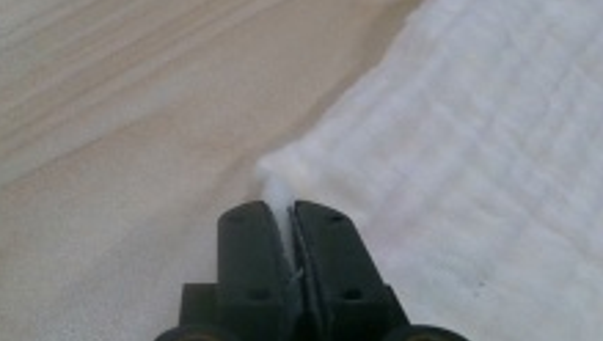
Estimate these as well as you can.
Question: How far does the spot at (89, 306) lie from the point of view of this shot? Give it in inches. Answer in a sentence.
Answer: From the viewpoint of this photo, the spot at (89, 306) is 4.0 inches away.

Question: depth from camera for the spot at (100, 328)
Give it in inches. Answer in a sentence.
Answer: In camera coordinates, the spot at (100, 328) has a depth of 4.0 inches.

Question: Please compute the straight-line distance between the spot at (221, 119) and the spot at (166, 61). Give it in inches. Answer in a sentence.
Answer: The spot at (221, 119) and the spot at (166, 61) are 0.8 inches apart.

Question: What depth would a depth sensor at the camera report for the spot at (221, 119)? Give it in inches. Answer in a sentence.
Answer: The camera sees the spot at (221, 119) at a depth of 5.3 inches.

